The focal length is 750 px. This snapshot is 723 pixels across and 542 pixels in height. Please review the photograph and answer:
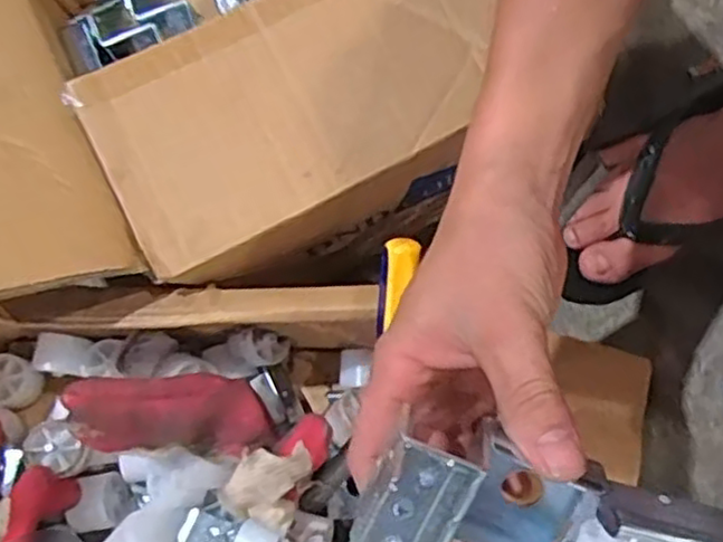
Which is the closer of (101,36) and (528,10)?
(528,10)

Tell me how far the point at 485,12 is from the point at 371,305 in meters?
0.192

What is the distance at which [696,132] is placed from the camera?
52.8 cm

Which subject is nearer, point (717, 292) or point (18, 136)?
point (18, 136)

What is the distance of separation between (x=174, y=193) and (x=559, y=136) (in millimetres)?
234

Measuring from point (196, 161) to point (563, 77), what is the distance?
0.231 m

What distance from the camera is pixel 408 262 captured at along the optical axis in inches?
15.58

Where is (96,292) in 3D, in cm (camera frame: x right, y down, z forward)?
(-15.0, 1.2, 45.3)

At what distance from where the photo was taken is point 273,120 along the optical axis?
1.481ft

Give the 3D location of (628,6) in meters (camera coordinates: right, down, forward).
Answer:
(0.111, -0.110, 0.300)

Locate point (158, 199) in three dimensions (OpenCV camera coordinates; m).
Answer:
(-0.113, -0.041, 0.441)

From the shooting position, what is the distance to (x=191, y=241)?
1.431 ft

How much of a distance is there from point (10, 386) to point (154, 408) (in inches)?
5.79

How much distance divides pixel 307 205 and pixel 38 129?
16.2 cm

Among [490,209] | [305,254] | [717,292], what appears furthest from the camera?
[717,292]

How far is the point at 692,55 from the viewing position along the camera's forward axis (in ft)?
1.963

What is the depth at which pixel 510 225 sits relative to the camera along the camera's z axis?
0.285 m

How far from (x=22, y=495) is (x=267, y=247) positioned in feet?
0.637

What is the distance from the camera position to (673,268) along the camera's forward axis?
1.795 ft

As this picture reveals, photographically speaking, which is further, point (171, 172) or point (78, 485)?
point (78, 485)

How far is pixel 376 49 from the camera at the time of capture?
0.455 metres

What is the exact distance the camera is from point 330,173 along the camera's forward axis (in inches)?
17.25

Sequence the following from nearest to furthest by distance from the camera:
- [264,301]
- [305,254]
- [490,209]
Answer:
[490,209]
[264,301]
[305,254]
